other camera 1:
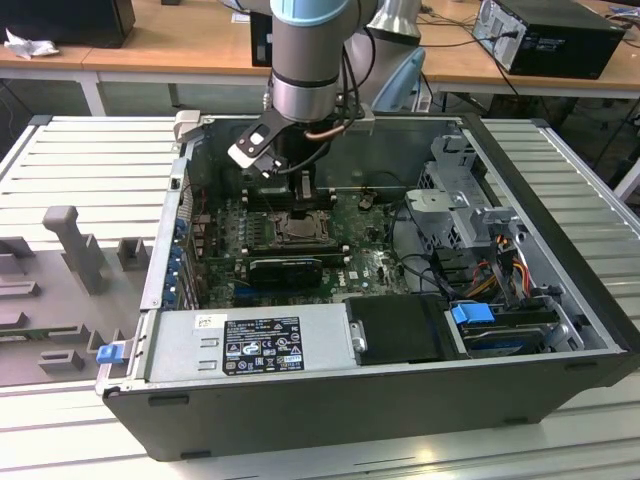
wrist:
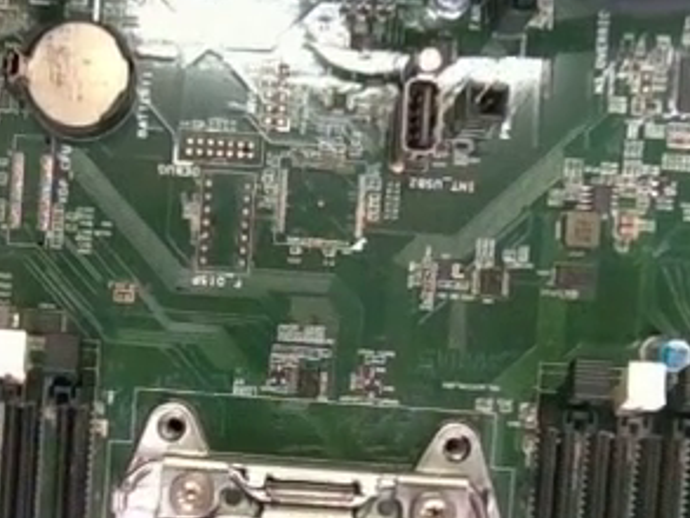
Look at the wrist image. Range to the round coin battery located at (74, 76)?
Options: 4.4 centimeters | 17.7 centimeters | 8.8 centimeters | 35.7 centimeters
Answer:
17.7 centimeters
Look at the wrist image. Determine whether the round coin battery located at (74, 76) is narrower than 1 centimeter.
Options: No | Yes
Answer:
No
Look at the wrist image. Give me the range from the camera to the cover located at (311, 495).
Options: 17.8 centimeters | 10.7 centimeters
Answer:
17.8 centimeters
